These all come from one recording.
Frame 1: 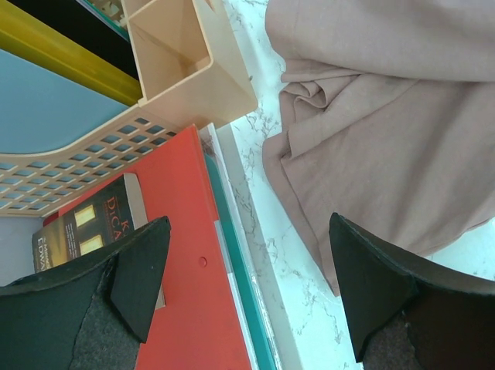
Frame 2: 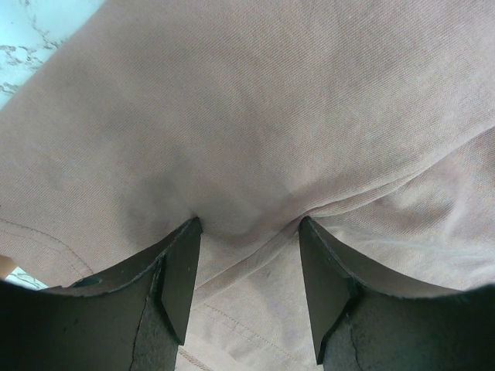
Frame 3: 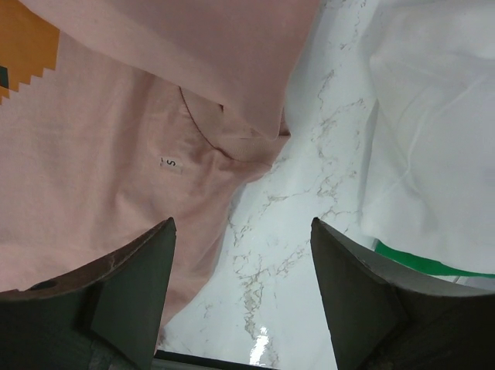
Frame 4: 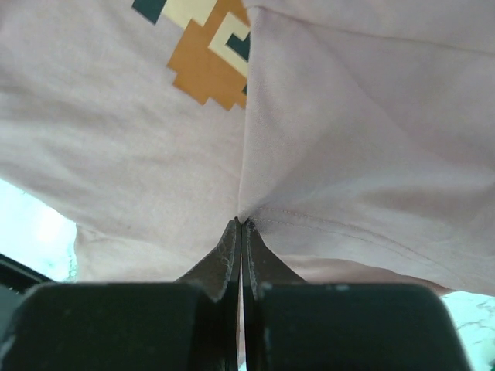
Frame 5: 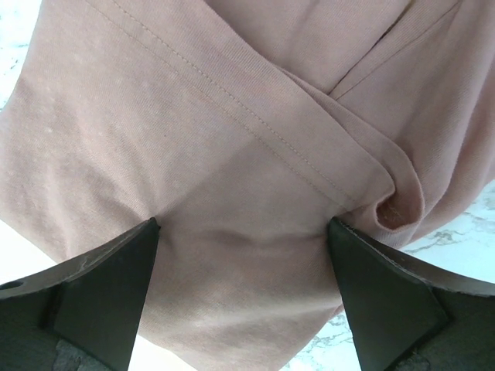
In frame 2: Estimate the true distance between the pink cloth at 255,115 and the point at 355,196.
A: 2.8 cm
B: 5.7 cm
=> B: 5.7 cm
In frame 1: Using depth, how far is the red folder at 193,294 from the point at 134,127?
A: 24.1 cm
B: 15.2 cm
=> B: 15.2 cm
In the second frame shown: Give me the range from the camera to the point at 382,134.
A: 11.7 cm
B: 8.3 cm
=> A: 11.7 cm
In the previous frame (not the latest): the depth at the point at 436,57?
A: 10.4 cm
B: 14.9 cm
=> B: 14.9 cm
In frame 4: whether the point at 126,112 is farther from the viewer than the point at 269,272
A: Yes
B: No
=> A: Yes
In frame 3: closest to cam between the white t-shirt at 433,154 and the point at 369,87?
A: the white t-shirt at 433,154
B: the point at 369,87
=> A: the white t-shirt at 433,154
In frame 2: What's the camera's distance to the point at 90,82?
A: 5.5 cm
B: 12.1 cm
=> B: 12.1 cm
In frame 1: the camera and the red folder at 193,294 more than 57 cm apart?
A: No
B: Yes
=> A: No
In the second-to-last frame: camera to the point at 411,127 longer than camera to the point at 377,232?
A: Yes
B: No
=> B: No
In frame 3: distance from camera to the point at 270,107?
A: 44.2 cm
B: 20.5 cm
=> B: 20.5 cm
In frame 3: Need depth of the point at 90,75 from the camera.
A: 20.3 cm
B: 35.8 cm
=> A: 20.3 cm
